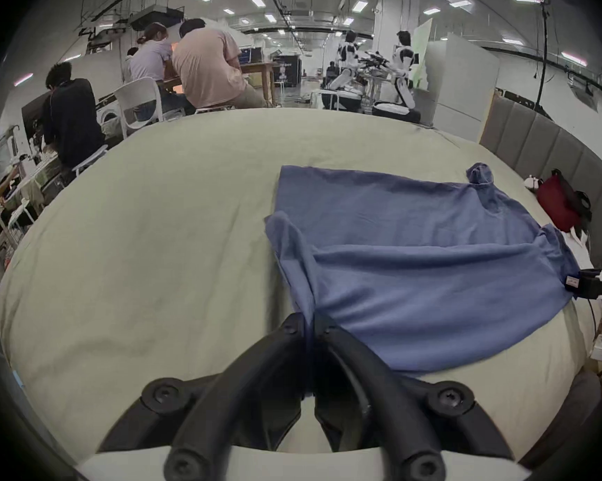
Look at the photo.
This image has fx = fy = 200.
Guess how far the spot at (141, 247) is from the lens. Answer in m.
0.206 m
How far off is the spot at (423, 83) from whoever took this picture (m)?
2.115 m
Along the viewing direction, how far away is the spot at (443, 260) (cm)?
18.1 cm
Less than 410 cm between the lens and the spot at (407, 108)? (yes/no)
yes
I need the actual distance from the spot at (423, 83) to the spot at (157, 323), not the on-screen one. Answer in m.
3.893 m
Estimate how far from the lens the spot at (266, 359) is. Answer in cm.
6.8 cm
